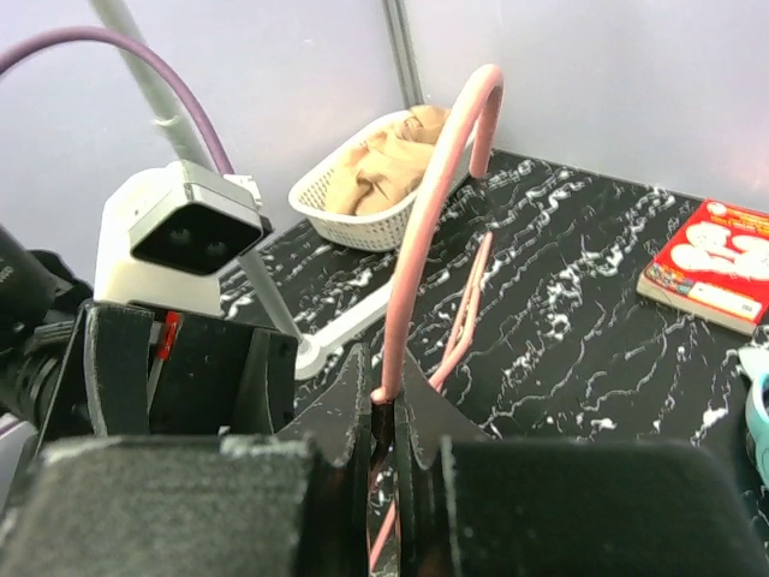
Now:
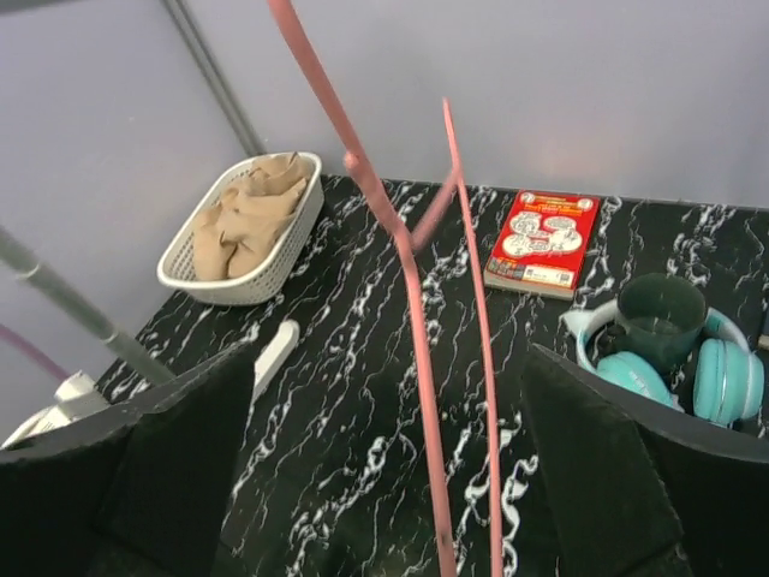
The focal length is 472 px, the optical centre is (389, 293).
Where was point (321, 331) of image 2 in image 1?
[433, 294]
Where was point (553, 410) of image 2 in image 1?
on the gripper
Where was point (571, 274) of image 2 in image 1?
[757, 306]
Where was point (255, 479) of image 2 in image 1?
hidden
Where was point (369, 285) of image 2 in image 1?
[498, 261]
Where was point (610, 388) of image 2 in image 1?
on the gripper
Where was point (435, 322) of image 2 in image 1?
[564, 318]
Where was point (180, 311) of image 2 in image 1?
[300, 241]
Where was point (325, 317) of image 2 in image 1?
[441, 282]
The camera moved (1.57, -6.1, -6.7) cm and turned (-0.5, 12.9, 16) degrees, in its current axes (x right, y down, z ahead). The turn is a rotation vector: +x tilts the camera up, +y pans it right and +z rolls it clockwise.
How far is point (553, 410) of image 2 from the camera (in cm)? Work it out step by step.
Same point in image 1: it moves with the camera, so can't triangulate
Estimated depth ~ 12.1 cm
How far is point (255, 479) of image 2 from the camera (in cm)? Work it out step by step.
Same point in image 1: hidden, so can't triangulate
Estimated depth ~ 60.9 cm
